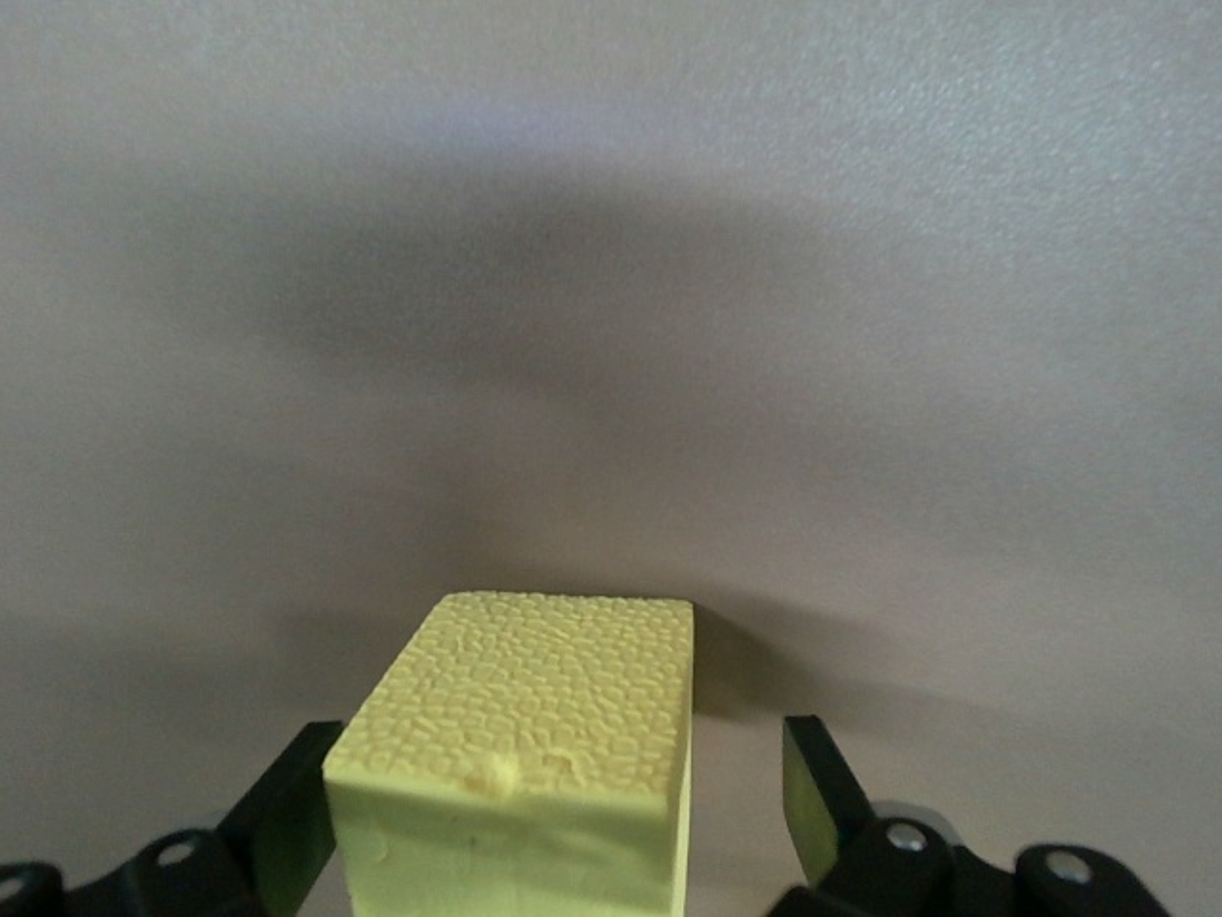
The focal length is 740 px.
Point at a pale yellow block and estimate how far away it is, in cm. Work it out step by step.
Location: (510, 772)
Endpoints: (331, 754), (688, 754)
Span in pixels = 688 - 331 = 357 px
Physical span ≈ 5.9 cm
Depth = focal length × physical span / span in pixels = 740 × 5.9 / 357 = 12.2 cm
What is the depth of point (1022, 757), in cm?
16.3
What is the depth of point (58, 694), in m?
0.204
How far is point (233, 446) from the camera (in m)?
0.167
